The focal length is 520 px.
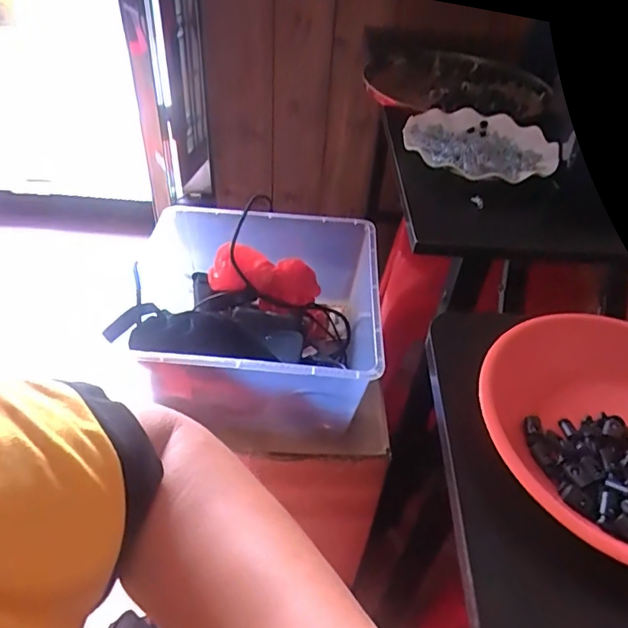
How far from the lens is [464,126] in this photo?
68.6 centimetres

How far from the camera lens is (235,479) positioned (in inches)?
10.68

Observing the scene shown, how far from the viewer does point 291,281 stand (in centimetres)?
75.5

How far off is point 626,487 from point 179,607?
25.0 centimetres

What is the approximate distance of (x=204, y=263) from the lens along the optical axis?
83.3 centimetres

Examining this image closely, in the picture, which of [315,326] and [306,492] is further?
[315,326]

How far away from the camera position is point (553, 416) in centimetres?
35.2

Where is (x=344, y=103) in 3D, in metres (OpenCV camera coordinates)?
(0.082, -0.561, 1.387)

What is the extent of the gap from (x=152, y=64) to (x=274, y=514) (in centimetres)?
136.9

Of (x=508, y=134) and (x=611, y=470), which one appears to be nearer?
(x=611, y=470)

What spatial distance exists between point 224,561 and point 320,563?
44 millimetres

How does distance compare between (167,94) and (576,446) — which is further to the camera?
(167,94)

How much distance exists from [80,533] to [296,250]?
0.613 metres

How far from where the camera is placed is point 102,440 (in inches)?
9.42

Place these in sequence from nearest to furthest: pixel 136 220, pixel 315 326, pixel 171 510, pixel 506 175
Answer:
1. pixel 171 510
2. pixel 506 175
3. pixel 315 326
4. pixel 136 220

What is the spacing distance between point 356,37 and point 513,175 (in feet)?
2.733

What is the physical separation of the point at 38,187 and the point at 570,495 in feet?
6.900

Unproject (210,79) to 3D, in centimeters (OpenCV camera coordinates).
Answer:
(-33.0, -74.6, 165.3)

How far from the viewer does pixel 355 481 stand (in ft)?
2.150

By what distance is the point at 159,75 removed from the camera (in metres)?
1.412

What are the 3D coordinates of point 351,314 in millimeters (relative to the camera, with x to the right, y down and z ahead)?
(58, 2, 798)

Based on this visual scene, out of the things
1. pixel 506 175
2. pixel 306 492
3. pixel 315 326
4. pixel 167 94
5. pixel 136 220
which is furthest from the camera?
pixel 136 220

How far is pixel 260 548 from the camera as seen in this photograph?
0.774 feet
